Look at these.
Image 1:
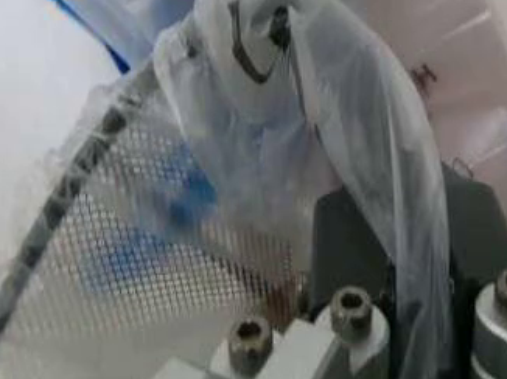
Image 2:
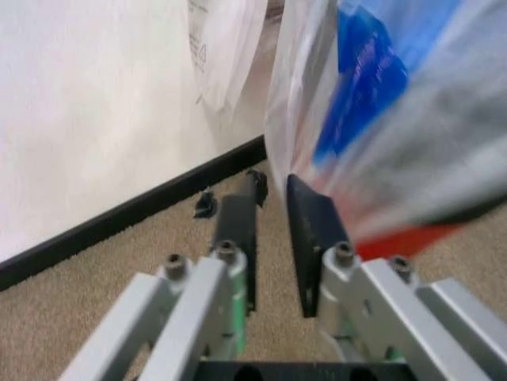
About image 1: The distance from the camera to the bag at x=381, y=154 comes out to 113mm.
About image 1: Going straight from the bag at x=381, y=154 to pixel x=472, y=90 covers 262mm.
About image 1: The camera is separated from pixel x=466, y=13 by 317mm.
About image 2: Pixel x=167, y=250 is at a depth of 514mm.
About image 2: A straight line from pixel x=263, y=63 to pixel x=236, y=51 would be 162mm long.
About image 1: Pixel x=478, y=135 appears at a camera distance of 346mm.
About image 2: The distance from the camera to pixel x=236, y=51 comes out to 318mm.
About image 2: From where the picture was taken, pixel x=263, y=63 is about 467mm away.
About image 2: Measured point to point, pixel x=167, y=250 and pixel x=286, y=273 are 238mm apart.
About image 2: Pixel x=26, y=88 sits 348mm from the camera.
